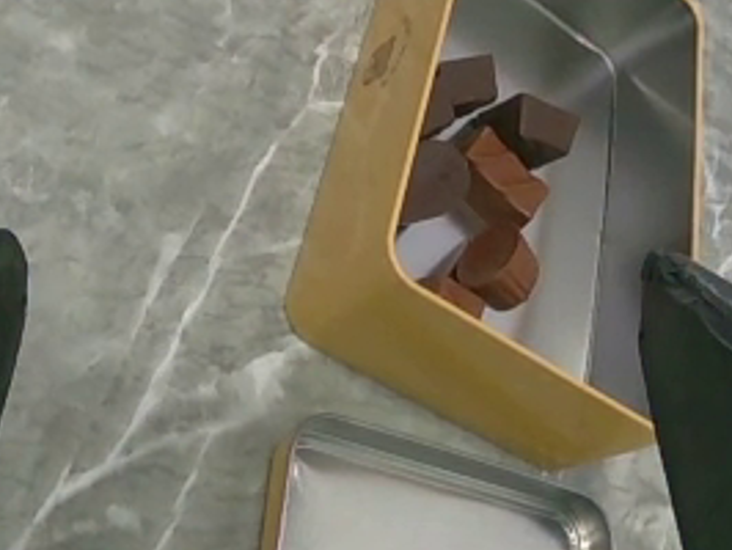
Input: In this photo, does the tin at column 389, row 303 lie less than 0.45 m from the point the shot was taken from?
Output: yes
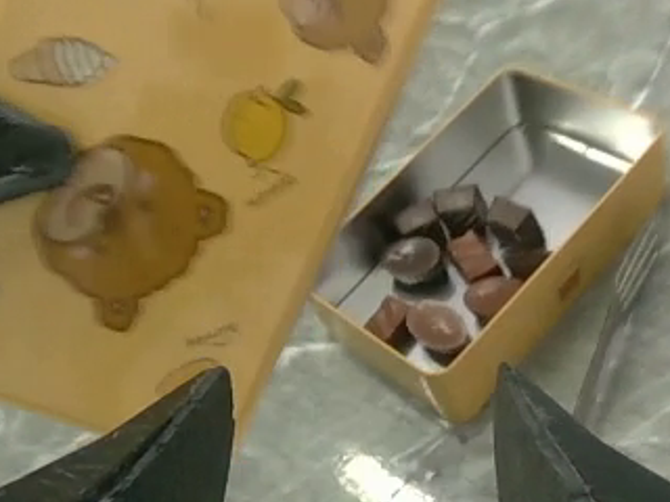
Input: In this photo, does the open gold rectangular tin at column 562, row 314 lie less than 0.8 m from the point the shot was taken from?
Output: yes
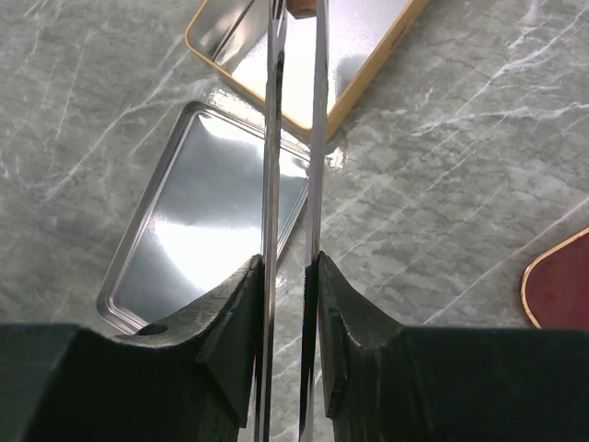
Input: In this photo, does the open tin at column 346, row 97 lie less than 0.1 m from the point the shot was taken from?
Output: no
